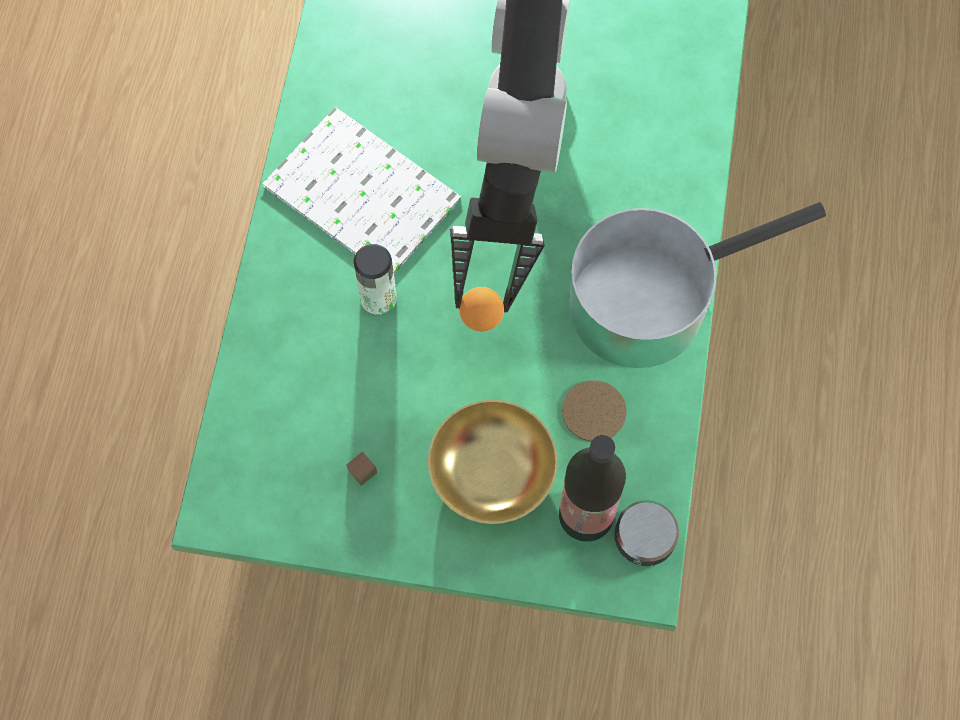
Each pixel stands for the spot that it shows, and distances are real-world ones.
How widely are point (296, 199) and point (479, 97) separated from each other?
328 millimetres

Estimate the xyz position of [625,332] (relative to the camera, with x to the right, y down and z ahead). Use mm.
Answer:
(210, -40, 2140)

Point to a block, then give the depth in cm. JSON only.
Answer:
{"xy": [361, 468], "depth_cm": 204.0}

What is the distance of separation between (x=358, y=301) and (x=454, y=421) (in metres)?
0.246

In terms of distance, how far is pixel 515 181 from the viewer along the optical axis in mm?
1848

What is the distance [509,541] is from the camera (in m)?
2.032

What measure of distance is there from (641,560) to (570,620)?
0.697m

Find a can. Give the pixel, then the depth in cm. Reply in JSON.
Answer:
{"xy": [646, 533], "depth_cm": 200.0}

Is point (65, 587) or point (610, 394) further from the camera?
point (65, 587)

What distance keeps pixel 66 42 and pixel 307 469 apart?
1.454m

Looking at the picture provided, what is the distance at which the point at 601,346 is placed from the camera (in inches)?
82.34

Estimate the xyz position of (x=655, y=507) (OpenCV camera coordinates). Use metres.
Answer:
(0.238, 0.200, 2.013)

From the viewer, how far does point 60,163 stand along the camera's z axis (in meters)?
2.996

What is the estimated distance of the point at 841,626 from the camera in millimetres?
2651

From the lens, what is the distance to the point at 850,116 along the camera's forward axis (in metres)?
3.032

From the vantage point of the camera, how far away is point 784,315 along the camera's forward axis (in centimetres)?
287.1

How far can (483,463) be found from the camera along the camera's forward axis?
2069 mm

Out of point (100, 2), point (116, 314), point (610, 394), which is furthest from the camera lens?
point (100, 2)

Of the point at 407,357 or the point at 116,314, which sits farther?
the point at 116,314
